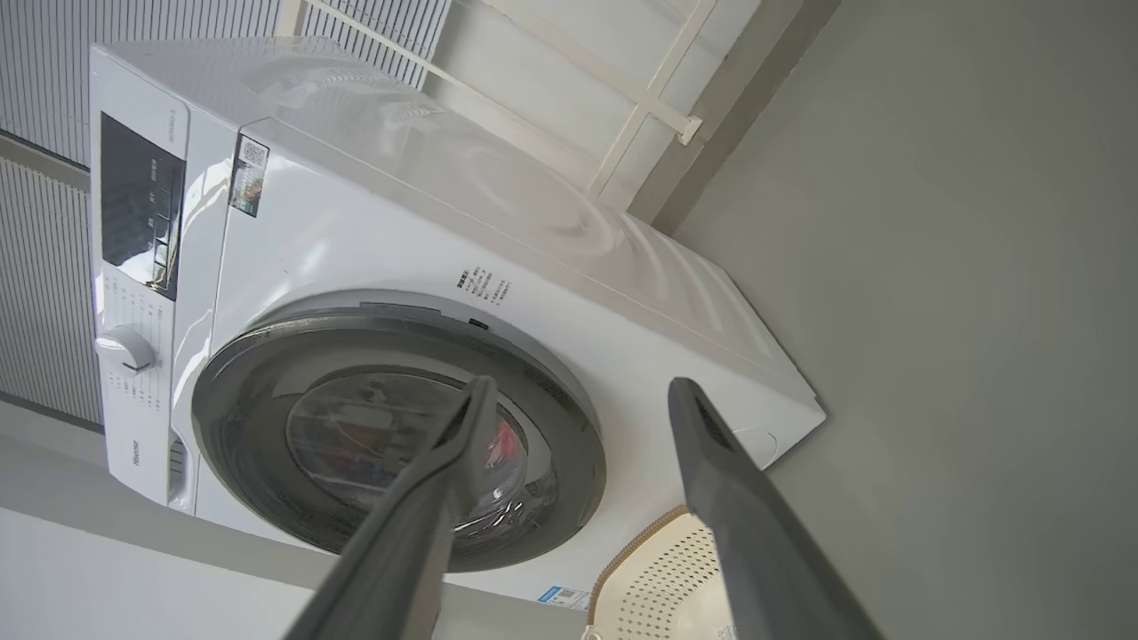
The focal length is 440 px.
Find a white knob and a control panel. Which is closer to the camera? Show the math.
White knob: pixel (127, 349), depth ~ 44.5 cm
Control panel: pixel (142, 205), depth ~ 38.1 cm
Depths: 38.1 < 44.5
Closer to the camera: control panel
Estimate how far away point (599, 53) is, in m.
1.085
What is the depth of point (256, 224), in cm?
38.2
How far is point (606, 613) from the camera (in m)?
0.617
